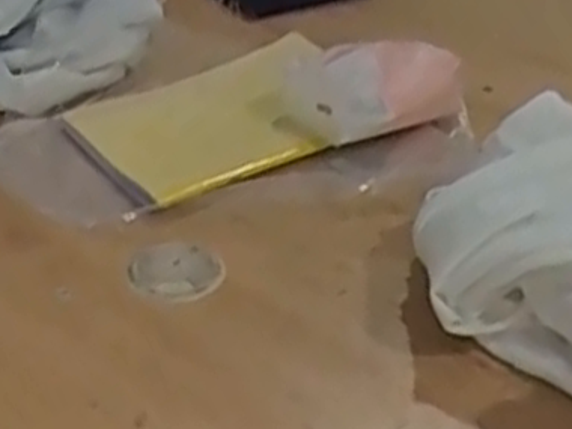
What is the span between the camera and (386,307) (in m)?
0.668

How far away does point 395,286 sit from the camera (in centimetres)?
68.3

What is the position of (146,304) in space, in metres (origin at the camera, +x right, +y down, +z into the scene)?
(-0.090, 0.059, 0.661)

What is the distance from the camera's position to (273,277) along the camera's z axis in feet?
2.242

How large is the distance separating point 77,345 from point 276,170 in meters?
0.232

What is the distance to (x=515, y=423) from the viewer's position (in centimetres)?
59.0

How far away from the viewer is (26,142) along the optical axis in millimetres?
781

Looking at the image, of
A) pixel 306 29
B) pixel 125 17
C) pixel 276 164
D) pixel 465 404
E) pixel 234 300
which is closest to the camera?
pixel 465 404

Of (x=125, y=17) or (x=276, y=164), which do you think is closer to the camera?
(x=276, y=164)

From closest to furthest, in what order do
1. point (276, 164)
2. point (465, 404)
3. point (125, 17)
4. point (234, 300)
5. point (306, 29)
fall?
point (465, 404)
point (234, 300)
point (276, 164)
point (125, 17)
point (306, 29)

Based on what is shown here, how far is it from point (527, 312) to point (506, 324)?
14 mm

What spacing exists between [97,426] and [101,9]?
0.471 meters

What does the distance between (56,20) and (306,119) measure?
0.839ft

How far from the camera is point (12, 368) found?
605 mm

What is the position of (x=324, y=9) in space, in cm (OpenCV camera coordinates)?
(3.6, -20.1, 102.4)

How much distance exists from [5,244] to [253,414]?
0.228m

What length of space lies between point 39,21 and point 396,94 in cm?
30.6

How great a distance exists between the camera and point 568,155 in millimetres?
667

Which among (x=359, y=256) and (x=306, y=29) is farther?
(x=306, y=29)

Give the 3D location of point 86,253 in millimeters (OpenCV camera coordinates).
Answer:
(-136, 27, 687)

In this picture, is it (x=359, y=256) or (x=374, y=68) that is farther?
(x=374, y=68)

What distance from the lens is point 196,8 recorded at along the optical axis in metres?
0.981

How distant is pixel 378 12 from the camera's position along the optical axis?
1.033 metres
